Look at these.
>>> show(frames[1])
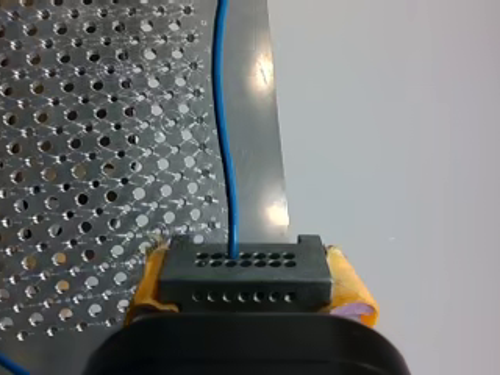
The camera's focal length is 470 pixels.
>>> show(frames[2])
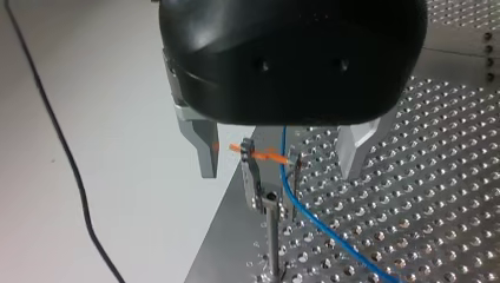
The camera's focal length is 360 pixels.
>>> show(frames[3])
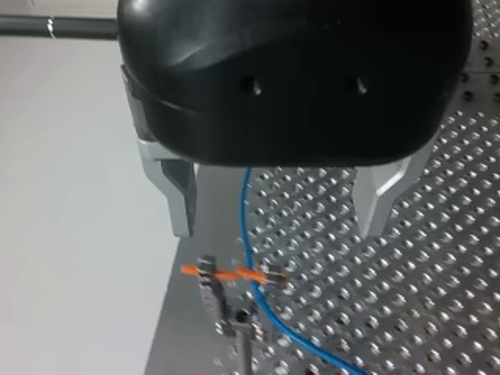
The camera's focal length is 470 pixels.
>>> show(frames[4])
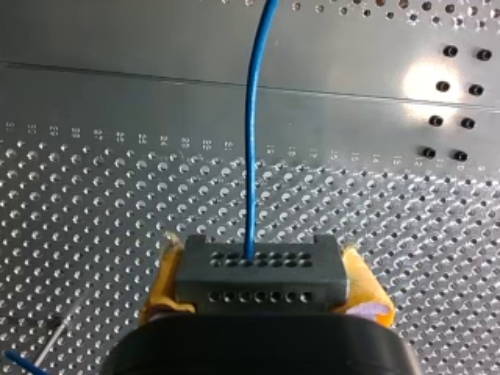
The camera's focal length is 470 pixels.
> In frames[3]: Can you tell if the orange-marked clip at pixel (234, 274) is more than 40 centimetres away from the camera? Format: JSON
{"result": false}
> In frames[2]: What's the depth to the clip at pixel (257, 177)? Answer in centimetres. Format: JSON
{"result_cm": 20.6}
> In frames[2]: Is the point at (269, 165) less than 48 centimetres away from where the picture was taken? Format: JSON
{"result": true}
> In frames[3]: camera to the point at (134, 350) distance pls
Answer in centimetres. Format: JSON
{"result_cm": 35.0}
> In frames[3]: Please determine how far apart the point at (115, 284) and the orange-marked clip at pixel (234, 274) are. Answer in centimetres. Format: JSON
{"result_cm": 23.3}
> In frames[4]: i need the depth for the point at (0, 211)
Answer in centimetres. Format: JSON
{"result_cm": 45.8}
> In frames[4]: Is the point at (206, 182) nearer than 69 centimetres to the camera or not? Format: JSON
{"result": true}
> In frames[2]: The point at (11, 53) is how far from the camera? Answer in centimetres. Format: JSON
{"result_cm": 61.6}
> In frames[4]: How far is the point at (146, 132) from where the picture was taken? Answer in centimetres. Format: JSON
{"result_cm": 43.6}
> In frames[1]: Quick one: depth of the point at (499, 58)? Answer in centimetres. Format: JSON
{"result_cm": 96.1}
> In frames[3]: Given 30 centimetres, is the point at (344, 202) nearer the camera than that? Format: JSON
{"result": false}
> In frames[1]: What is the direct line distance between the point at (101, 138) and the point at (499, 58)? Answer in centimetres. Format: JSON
{"result_cm": 89.6}
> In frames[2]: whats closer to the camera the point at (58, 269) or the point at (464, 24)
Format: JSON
{"result": "point at (58, 269)"}
